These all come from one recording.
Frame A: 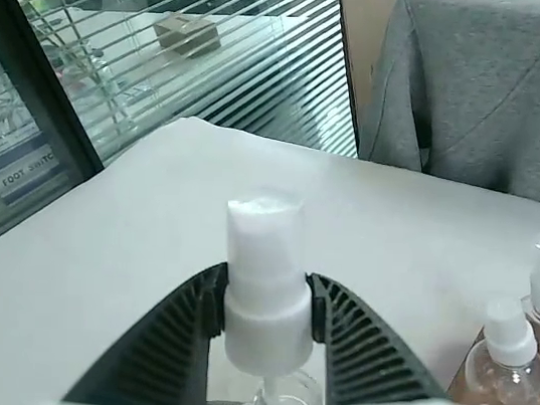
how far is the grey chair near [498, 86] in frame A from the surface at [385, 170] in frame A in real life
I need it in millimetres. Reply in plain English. Approximately 169 millimeters.
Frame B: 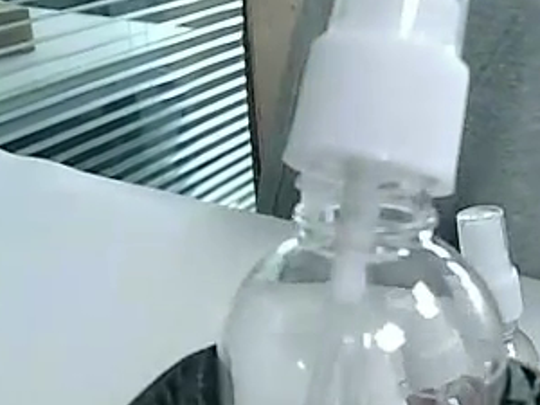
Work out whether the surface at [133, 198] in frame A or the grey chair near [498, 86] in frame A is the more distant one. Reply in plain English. It would be the surface at [133, 198] in frame A.
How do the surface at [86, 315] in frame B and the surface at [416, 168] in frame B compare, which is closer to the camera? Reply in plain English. That would be the surface at [416, 168] in frame B.
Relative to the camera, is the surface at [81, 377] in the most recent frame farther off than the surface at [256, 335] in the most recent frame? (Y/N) Y
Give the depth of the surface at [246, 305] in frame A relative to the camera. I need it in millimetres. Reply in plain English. It's about 119 millimeters away.
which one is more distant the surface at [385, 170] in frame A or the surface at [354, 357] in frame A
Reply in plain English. The surface at [385, 170] in frame A is more distant.
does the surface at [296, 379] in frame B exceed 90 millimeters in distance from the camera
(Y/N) Y
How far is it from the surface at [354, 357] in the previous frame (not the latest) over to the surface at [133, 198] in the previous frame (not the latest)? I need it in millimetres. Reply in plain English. 577 millimeters
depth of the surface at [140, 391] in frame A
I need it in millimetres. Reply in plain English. That's 86 millimeters.
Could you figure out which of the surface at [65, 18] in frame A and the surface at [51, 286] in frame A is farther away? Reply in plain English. The surface at [65, 18] in frame A, it's more distant.
